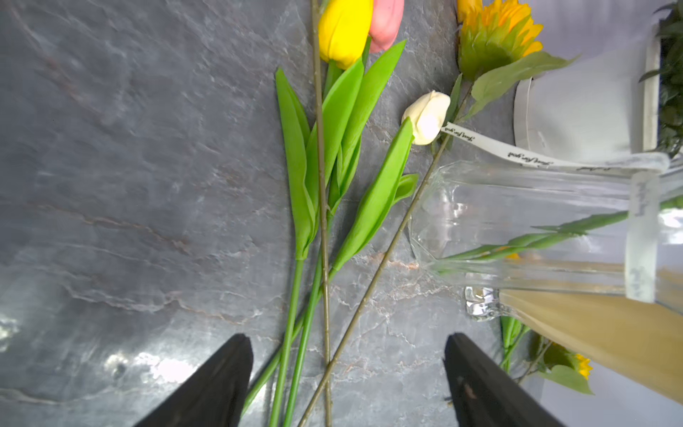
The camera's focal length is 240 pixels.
Q: Is the white tulip @ x=428, y=110 within a radius of 9 cm around the gripper fingertips? Write 1 for yes and 0 for no.
A: 0
Q: Is the yellow tulip @ x=347, y=15 within a radius of 10 cm around the gripper fingertips? Write 1 for yes and 0 for no.
A: 0
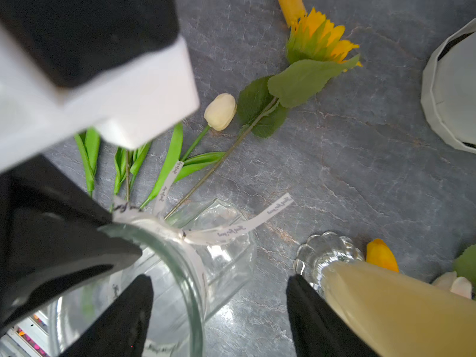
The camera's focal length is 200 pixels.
Q: Is the yellow tulip bud @ x=219, y=113 within a radius of 10 cm around the gripper fingertips? Write 1 for yes and 0 for no.
A: 0
Q: Is the thin brownish flower stem @ x=270, y=107 within a radius of 50 cm around the gripper fingertips? Write 1 for yes and 0 for no.
A: 1
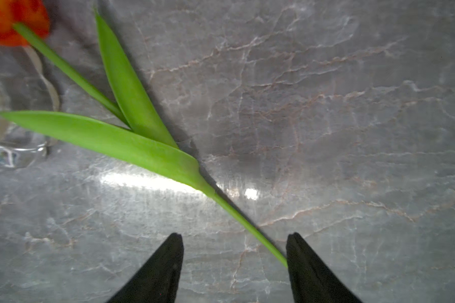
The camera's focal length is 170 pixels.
Q: Is the big green leaf @ x=131, y=96 within a radius of 13 cm around the gripper fingertips? Write 1 for yes and 0 for no.
A: 1
Q: Is the leafy plant within a radius of 10 cm around the gripper fingertips? Write 1 for yes and 0 for no.
A: 1
